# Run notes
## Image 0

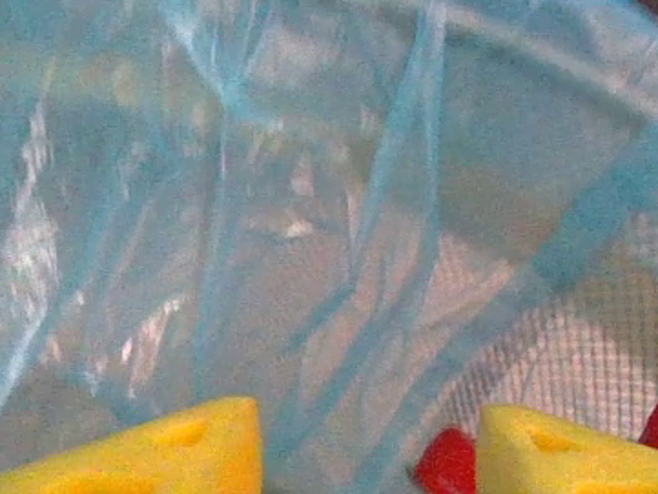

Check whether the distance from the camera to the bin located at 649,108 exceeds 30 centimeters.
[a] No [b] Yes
[a]
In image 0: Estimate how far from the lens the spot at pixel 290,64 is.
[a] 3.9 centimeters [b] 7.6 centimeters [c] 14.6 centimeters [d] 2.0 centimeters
[c]
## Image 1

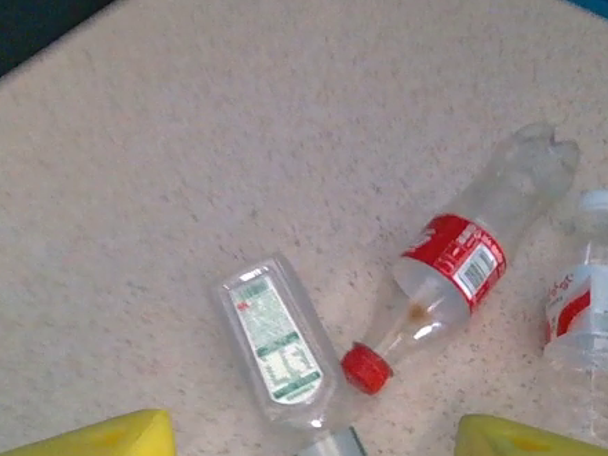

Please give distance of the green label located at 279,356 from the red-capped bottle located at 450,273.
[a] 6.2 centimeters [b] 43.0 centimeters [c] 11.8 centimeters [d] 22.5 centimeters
[c]
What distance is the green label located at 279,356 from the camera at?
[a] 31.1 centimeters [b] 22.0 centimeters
[a]
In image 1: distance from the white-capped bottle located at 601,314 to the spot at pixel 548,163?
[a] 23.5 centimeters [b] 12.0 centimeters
[b]
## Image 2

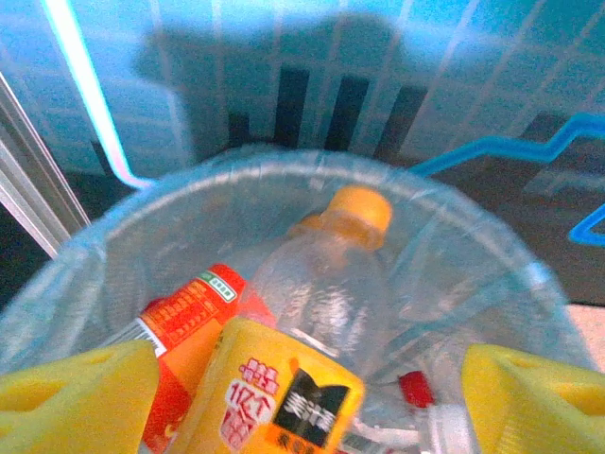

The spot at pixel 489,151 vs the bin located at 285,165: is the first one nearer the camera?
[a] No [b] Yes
[a]
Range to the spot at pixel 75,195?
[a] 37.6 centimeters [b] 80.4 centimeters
[a]
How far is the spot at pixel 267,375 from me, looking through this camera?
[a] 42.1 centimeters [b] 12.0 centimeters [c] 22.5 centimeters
[b]
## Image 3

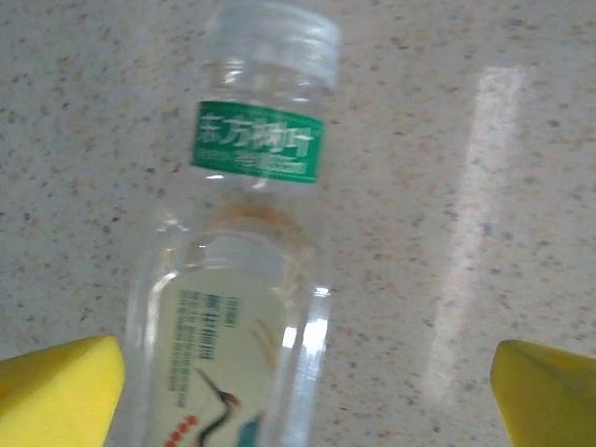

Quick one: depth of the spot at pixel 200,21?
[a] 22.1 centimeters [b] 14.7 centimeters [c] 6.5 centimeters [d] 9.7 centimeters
[b]
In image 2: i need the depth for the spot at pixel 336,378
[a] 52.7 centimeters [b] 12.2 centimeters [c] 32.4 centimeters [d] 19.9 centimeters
[b]
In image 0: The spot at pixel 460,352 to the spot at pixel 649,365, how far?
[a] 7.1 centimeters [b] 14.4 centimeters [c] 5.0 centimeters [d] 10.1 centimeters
[c]
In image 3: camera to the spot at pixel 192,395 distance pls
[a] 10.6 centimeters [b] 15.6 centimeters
[a]
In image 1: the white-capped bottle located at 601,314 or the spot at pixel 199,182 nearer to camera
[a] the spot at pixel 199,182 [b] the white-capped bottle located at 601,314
[b]
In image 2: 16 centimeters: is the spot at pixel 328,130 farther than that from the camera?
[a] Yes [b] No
[a]
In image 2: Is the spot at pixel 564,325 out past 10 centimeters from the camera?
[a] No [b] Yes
[b]
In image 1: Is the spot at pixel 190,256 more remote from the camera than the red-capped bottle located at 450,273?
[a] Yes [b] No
[a]
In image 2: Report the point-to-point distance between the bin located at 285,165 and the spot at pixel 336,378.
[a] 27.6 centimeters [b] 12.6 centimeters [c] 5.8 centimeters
[b]
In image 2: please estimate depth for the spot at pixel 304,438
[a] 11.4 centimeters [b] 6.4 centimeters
[a]
